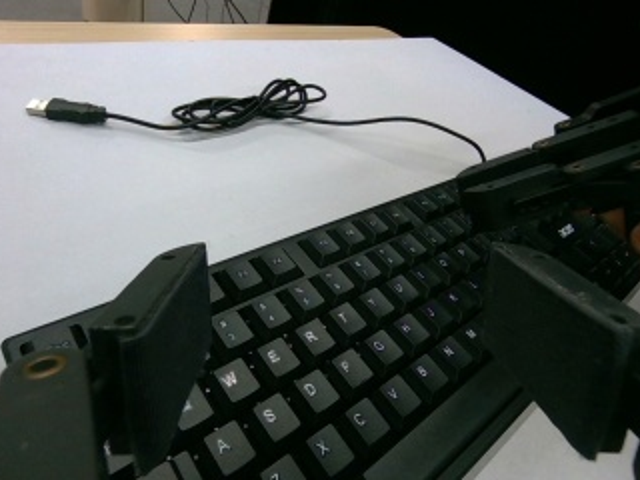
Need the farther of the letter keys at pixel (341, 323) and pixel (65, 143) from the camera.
Pixel (65, 143).

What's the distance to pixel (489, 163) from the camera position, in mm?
226 mm.

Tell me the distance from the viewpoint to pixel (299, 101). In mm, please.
355 mm.

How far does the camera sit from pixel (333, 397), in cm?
16.2 cm.

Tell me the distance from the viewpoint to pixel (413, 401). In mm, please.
171 mm.

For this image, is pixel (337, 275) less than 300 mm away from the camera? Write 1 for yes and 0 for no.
1

